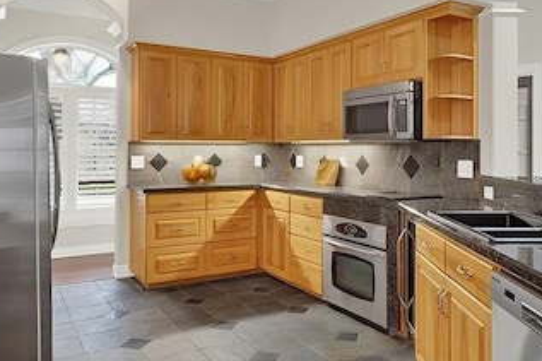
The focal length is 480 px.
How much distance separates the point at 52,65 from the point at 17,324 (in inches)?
162

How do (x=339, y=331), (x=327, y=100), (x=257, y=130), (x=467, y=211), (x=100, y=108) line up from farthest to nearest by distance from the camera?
(x=100, y=108) → (x=257, y=130) → (x=327, y=100) → (x=339, y=331) → (x=467, y=211)

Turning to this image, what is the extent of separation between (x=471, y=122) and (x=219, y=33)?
2811mm

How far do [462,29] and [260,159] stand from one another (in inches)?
108

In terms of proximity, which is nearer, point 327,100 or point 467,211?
point 467,211

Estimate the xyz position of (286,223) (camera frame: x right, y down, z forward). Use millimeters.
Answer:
(155, 367, 4372)

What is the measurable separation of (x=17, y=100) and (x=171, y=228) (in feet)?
6.73

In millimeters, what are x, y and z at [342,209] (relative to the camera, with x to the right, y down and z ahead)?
(558, 207, 3649)

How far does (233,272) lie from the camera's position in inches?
188

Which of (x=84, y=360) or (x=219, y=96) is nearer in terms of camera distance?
(x=84, y=360)

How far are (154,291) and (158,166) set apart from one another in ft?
4.11

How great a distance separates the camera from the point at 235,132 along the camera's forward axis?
16.4 feet

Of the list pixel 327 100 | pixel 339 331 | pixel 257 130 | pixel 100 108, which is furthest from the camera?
pixel 100 108

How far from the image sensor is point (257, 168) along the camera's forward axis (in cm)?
540

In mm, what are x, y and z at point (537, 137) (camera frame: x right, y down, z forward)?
(2771, -452, 4764)

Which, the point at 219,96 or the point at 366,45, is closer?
the point at 366,45

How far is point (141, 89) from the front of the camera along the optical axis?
14.9 ft

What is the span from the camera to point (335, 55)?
4.20 meters

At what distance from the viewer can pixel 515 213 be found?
2493 mm

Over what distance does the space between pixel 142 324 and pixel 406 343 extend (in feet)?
6.11

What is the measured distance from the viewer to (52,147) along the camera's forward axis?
2870 millimetres

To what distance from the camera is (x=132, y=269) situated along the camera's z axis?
4.84 metres

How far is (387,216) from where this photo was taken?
326 centimetres
